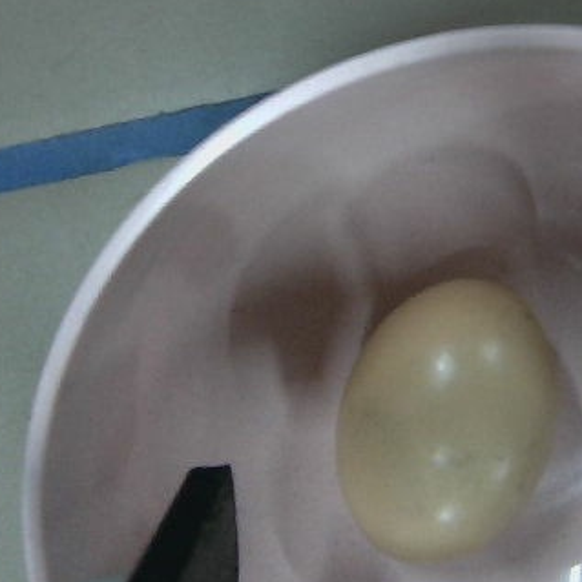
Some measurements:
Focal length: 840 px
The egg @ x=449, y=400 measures 4.3 centimetres across.
